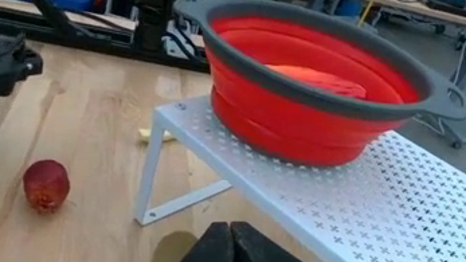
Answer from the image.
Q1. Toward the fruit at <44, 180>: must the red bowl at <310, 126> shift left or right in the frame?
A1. left

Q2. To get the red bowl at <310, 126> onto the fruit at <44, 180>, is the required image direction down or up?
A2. down

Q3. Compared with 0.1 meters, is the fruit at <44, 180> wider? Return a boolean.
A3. false

